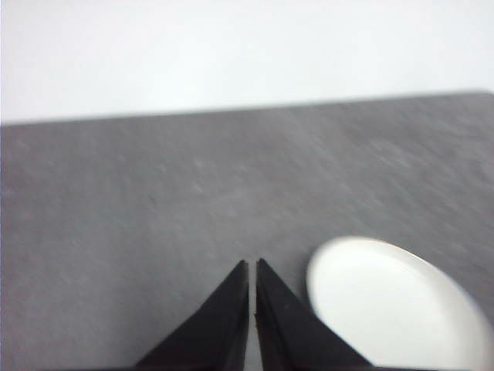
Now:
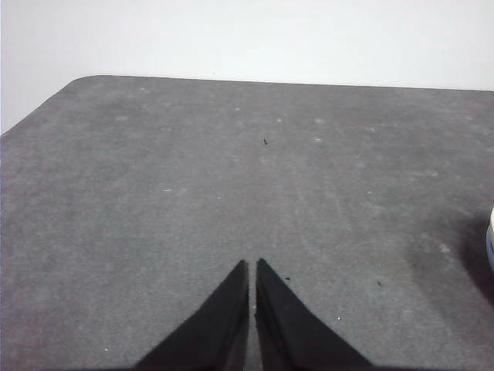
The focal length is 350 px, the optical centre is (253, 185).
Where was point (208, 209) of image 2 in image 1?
[109, 294]
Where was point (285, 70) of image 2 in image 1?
[165, 104]
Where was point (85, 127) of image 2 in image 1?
out of view
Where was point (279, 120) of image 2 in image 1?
[164, 169]
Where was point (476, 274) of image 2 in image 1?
hidden
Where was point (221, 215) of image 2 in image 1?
[121, 297]
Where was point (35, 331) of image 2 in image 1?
out of view
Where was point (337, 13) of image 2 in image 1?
[205, 53]
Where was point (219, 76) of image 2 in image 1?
[100, 115]
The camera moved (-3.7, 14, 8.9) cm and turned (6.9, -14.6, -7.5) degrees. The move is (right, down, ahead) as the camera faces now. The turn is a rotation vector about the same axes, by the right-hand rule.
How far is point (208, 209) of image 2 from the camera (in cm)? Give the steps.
Match in image 1: (109, 294)
Lens distortion: small
With the camera's turn undone = (109, 294) rotated by (-6.9, 14.6, 7.5) degrees = (187, 318)
Shift in y = 318 - 209 = 109 px
Pixels from centre = 318 - 185 = 133 px
Depth = (focal length × move down - pixels from centre × move ahead) / shift = (350 × 14 - 133 × 8.9) / 109 = (4900 - 1183.7) / 109 = 3716.3 / 109 = 34.1 cm
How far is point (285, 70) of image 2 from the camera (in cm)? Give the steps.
Match in image 1: (165, 104)
Lens distortion: small
With the camera's turn undone = (165, 104) rotated by (-6.9, 14.6, 7.5) degrees = (265, 145)
Shift in y = 145 - 70 = 75 px
Pixels from centre = 145 - 185 = -40 px
Depth = (focal length × move down - pixels from centre × move ahead) / shift = (350 × 14 - (-40) × 8.9) / 75 = (4900 - (-356)) / 75 = 5256 / 75 = 70.1 cm
